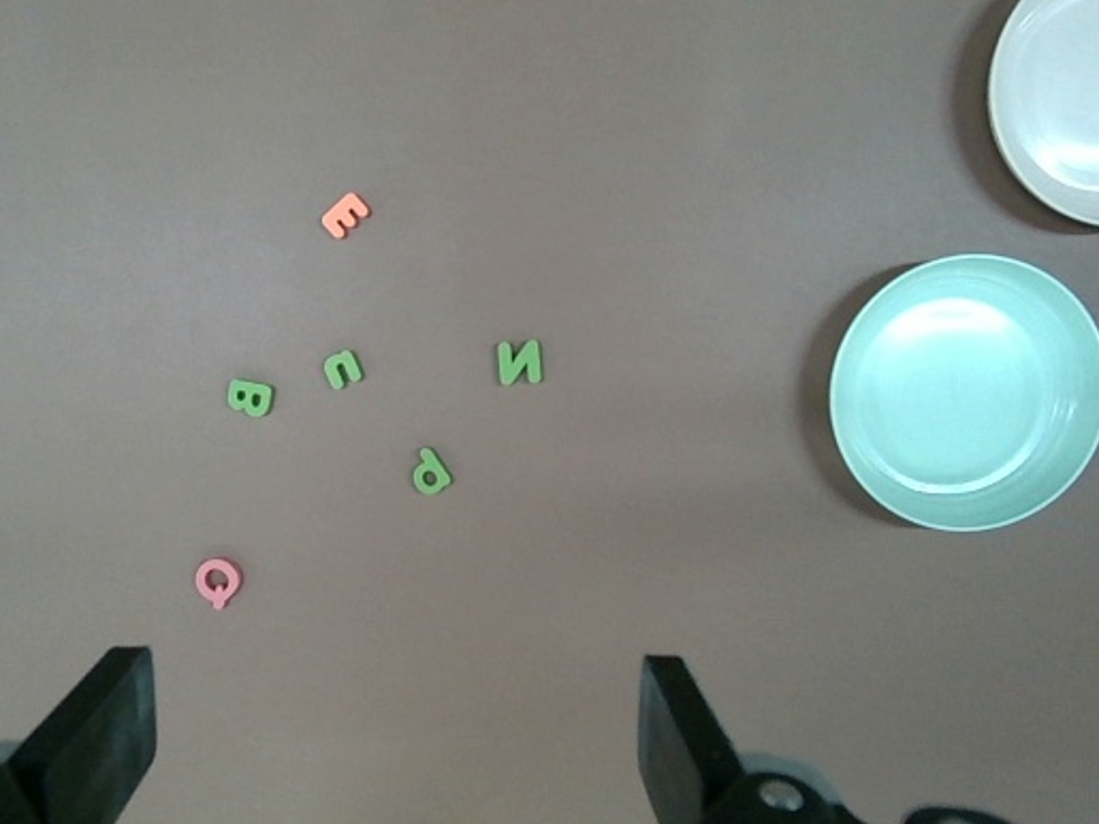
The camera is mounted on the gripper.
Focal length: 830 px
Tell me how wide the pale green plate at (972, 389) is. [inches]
The pale green plate at (972, 389): about 7.7 inches.
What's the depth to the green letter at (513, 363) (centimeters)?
It's 61.5 centimeters away.
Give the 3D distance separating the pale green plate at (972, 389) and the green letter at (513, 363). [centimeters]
Close to 33.8 centimeters.
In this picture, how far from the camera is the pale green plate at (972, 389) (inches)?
The depth is 23.8 inches.
